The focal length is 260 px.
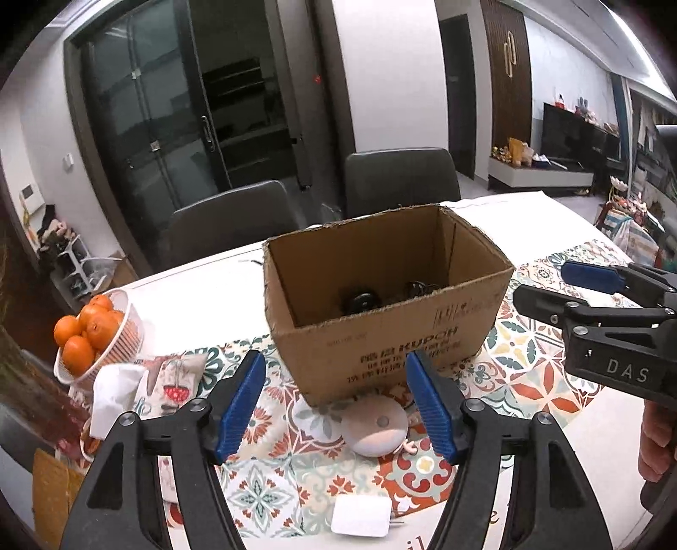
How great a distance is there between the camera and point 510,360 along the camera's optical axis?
0.285 m

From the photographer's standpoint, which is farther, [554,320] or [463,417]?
[554,320]

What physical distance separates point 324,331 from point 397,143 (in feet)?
4.645

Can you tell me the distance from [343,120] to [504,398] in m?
1.352

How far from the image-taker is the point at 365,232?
12.35 inches

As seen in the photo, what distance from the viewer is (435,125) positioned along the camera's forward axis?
48.16 inches

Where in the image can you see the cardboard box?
[381,305]

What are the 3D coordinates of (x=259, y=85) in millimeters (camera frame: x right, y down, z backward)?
(-790, -2103, -2013)

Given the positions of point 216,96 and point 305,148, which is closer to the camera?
point 305,148

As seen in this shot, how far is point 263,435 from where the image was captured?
26.7 centimetres

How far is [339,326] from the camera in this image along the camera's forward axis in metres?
0.194

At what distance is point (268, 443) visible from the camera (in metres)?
0.259

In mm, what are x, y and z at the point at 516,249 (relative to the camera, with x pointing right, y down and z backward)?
(382, -80, -452)

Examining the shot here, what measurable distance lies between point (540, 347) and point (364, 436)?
28.3cm

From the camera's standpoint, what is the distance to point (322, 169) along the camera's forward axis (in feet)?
4.976

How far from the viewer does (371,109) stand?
1122 mm

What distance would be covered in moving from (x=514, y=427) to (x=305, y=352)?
16.7cm
